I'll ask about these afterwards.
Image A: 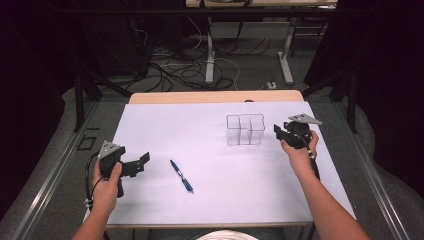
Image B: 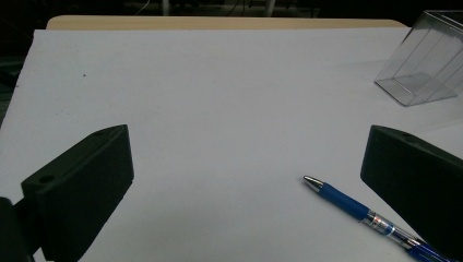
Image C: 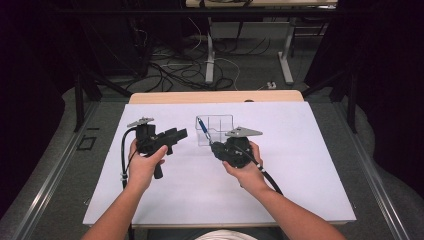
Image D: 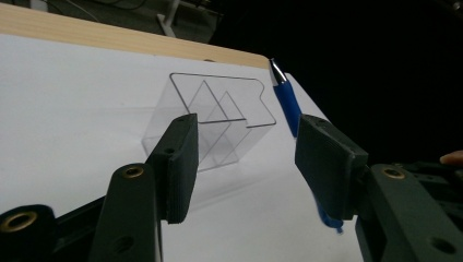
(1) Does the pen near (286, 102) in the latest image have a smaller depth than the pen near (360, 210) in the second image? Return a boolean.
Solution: true
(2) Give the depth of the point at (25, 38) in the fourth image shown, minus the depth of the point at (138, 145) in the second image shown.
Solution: 3.1 in
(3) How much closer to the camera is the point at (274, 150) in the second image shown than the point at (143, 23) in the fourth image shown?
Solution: 54.0 in
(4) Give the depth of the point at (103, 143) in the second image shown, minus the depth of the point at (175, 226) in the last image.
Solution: -6.4 in
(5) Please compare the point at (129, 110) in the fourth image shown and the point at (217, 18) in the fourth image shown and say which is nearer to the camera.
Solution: the point at (129, 110) in the fourth image shown
